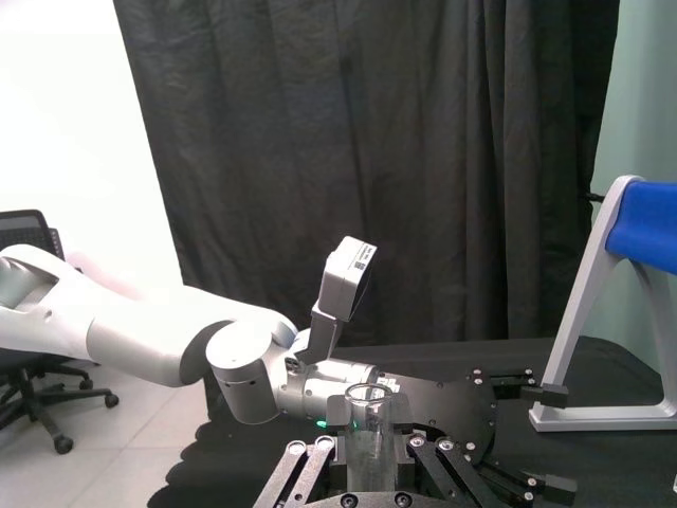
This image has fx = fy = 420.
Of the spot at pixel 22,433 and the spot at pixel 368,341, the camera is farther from the spot at pixel 22,433.
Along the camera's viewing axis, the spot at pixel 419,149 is 110.1 cm out.
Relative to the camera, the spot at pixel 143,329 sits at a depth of 40.6 cm.
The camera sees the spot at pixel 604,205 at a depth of 41.1 cm.
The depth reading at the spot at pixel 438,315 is 114.0 cm.
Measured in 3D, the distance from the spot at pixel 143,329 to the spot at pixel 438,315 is 86.8 cm.
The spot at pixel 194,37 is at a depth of 119.8 cm.
